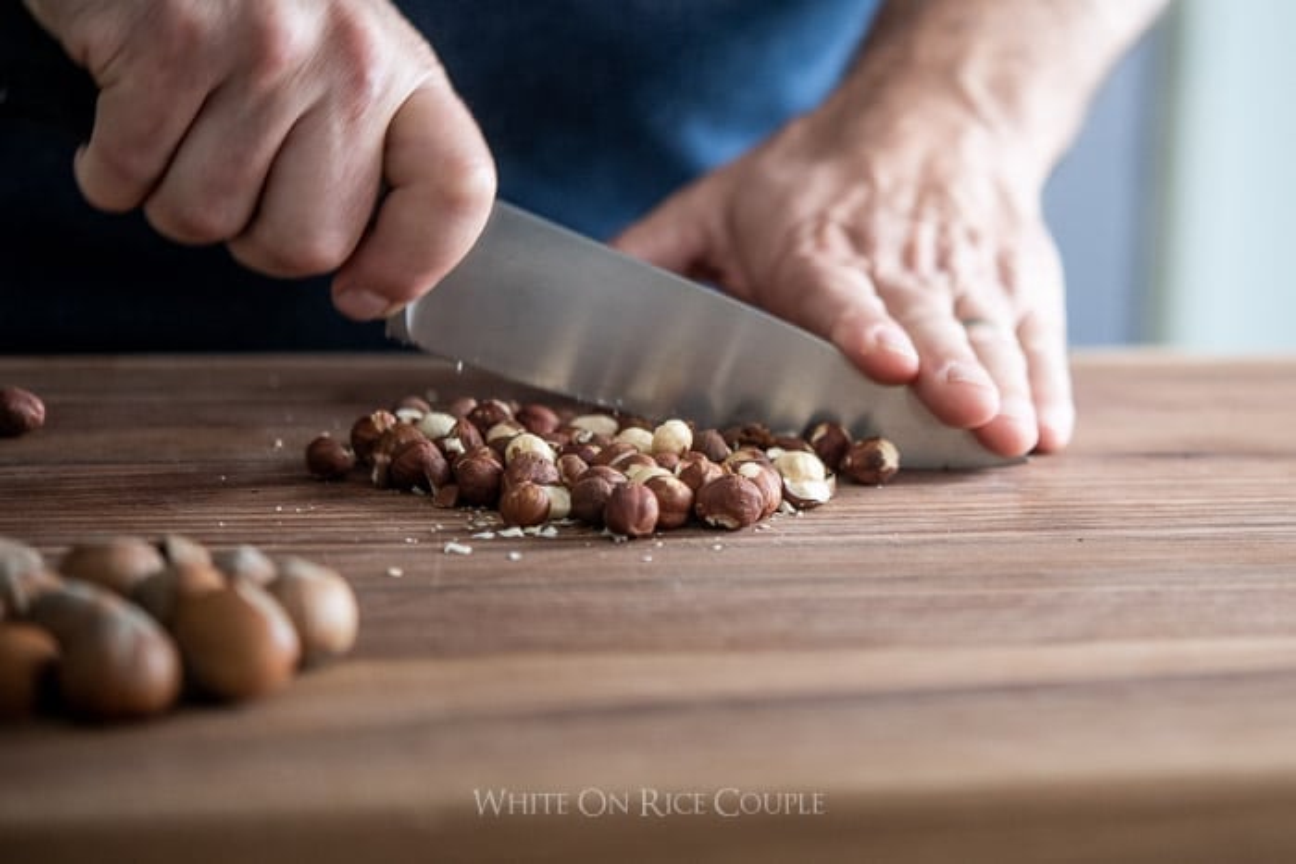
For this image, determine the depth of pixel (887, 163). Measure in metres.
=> About 0.663 m.
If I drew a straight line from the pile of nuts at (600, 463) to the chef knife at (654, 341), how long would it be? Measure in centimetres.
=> About 5.7 cm.
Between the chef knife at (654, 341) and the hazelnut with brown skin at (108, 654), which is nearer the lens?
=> The hazelnut with brown skin.
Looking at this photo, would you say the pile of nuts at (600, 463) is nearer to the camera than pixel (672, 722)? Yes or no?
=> No.
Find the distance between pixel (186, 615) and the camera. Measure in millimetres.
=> About 398 mm.
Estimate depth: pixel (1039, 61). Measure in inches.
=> About 28.1 in.
